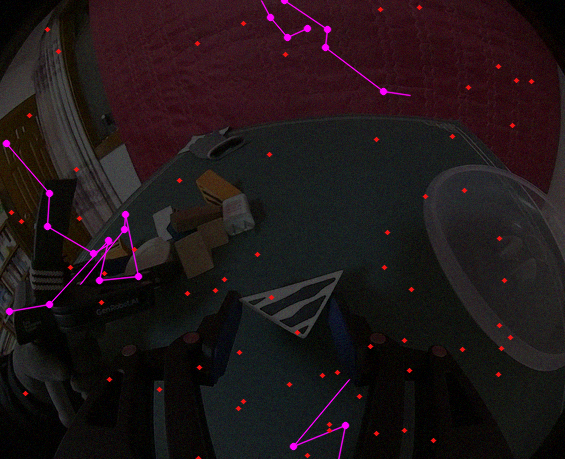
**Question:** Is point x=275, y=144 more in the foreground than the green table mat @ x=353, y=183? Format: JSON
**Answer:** {"result": false}

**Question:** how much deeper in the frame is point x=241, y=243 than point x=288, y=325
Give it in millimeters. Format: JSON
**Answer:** {"result_mm": 111}

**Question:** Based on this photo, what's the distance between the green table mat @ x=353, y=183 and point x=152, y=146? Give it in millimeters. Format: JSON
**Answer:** {"result_mm": 799}

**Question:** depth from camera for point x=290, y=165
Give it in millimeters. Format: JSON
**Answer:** {"result_mm": 312}

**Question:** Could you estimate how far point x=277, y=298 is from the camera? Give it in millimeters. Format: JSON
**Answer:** {"result_mm": 111}

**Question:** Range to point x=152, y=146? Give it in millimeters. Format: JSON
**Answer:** {"result_mm": 686}

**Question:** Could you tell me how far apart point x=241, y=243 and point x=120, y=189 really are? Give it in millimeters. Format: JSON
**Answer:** {"result_mm": 1942}

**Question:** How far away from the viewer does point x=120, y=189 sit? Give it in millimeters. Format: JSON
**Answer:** {"result_mm": 1495}

